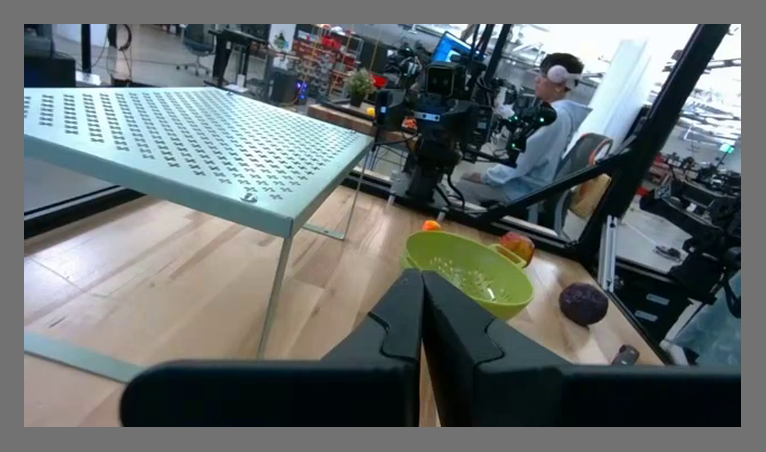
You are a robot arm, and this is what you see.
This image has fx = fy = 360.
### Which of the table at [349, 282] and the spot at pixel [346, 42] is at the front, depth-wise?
the table at [349, 282]

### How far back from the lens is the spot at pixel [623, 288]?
79 centimeters

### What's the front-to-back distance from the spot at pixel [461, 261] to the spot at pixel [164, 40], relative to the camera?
322 centimeters

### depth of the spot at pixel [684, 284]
78 centimeters

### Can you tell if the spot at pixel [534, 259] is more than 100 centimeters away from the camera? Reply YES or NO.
NO

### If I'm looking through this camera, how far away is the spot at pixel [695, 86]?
66 centimeters

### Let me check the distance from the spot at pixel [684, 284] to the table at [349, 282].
77 centimeters

